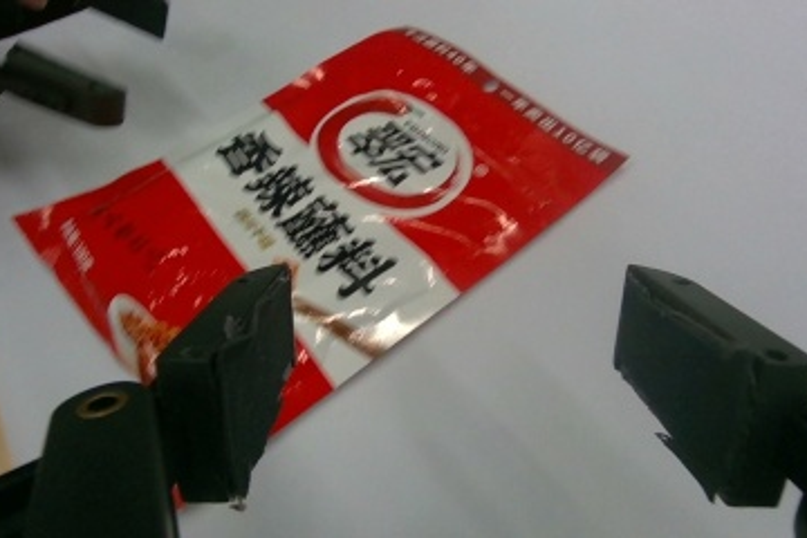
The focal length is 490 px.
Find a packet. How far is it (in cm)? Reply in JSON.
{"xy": [400, 171], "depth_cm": 21.9}
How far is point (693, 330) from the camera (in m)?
0.076
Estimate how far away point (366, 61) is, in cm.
26.6
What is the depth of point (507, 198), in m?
0.212
